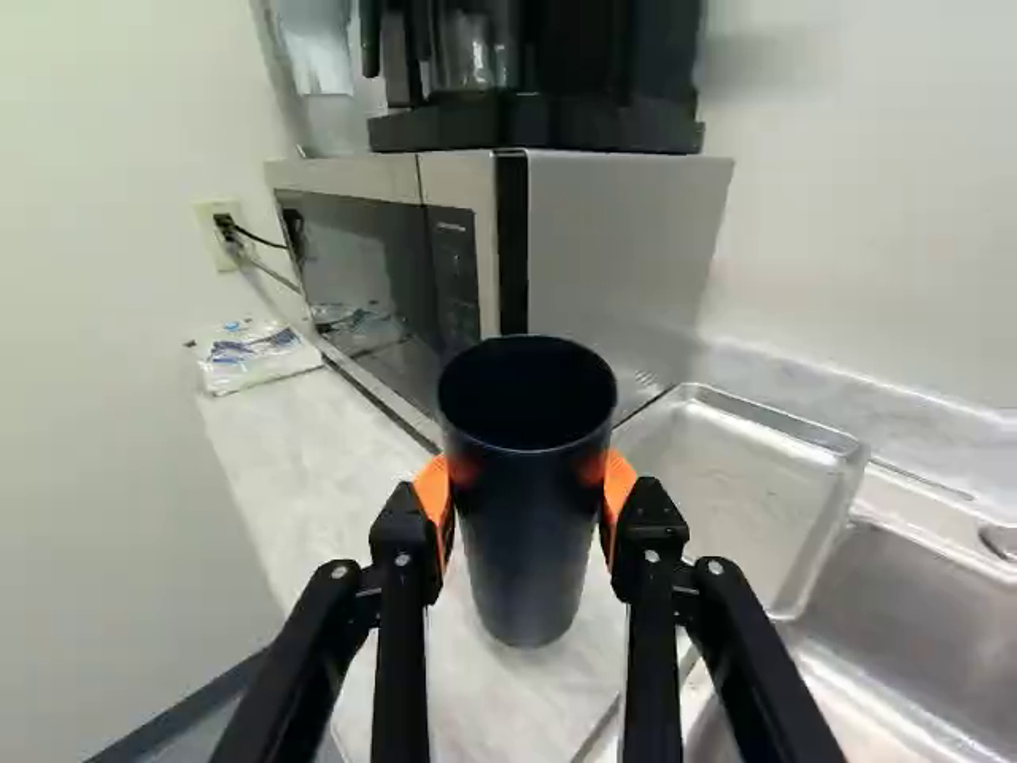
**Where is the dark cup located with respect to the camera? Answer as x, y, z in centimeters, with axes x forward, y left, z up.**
(15.4, -0.3, -5.9)

